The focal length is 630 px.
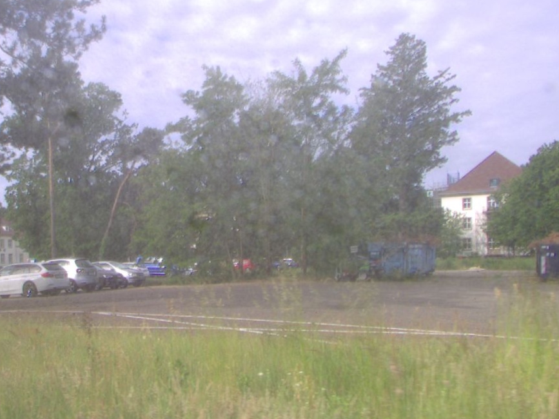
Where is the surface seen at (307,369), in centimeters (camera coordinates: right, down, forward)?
(20, 110, 459)

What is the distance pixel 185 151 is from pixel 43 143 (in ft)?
55.2

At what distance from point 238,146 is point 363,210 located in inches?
320

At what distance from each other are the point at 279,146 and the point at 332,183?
196 inches

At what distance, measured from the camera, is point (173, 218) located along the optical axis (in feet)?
113

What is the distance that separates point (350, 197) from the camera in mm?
30740

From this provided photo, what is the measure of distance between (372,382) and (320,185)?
24.1m

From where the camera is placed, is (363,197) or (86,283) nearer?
(86,283)

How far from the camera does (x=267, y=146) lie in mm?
35504

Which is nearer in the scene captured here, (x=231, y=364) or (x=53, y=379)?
(x=231, y=364)

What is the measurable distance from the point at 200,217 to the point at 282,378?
26654mm

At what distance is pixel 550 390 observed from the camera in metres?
3.59

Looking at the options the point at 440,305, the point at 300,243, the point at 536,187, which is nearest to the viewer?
the point at 440,305

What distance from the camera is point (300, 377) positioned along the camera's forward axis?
4738mm

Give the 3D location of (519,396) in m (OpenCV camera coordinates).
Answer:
(1.60, 1.24, 4.66)

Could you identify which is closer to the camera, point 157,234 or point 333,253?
point 333,253

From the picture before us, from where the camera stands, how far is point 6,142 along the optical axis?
57.0 feet

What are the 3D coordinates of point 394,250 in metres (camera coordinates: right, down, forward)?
(5.22, 1.89, 31.47)

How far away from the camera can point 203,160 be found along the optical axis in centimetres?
3038

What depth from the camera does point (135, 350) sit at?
616 centimetres

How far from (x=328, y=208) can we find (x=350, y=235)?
6.34 ft

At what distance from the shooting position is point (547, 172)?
7383 cm

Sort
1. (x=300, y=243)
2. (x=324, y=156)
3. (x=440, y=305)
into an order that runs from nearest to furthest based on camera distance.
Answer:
1. (x=440, y=305)
2. (x=324, y=156)
3. (x=300, y=243)
